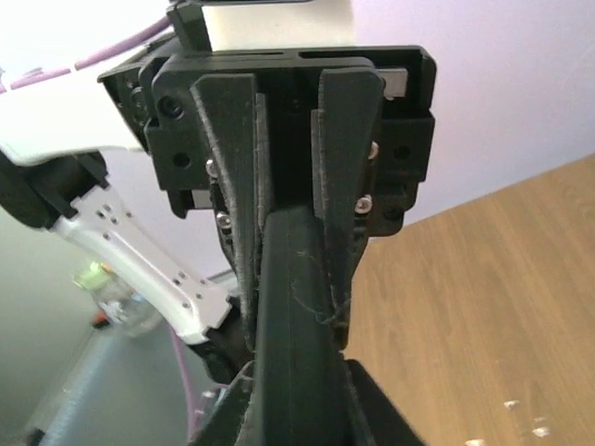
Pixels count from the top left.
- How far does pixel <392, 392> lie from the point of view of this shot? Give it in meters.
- It's about 0.485 m away.
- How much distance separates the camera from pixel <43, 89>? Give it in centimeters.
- Its depth is about 32.9 cm.
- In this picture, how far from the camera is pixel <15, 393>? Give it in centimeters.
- It's about 119.9 cm away.
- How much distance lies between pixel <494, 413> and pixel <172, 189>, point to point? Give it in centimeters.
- It comes to 39.3 cm.
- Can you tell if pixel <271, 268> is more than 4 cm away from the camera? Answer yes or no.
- yes
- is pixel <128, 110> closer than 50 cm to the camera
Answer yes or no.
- yes
